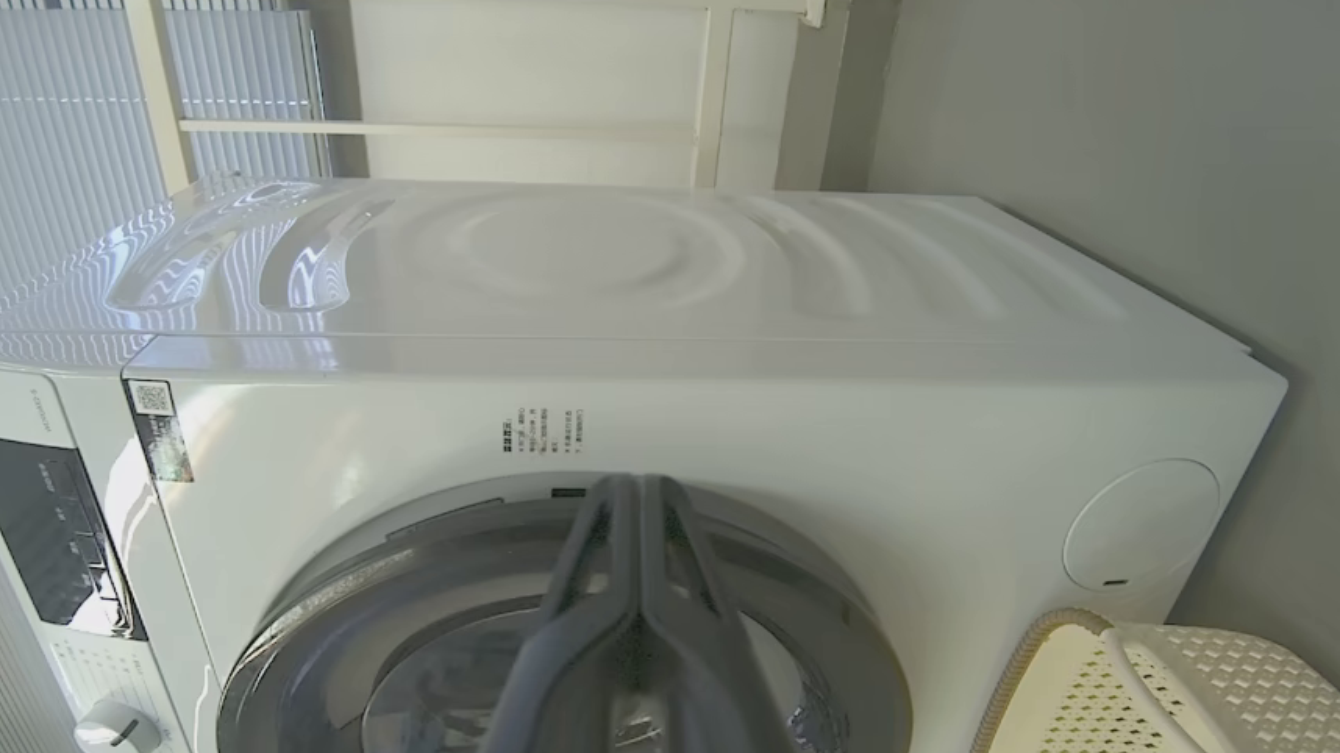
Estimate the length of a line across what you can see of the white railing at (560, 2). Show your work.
Physical size ≈ 100.0 cm
Edges: (124, 2), (823, 2)
Apparent size = 823 - 124 = 699 px
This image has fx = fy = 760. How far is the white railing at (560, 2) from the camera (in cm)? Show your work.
Distance from the camera = focal length * physical size / apparent size = 760 * 100.0 / 699 = 108.7 cm
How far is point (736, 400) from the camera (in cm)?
42.7
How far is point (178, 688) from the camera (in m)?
0.510
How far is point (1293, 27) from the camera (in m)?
0.469
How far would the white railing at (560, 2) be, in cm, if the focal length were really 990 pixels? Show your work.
Distance from the camera = focal length * physical size / apparent size = 990 * 100.0 / 699 = 141.6 cm
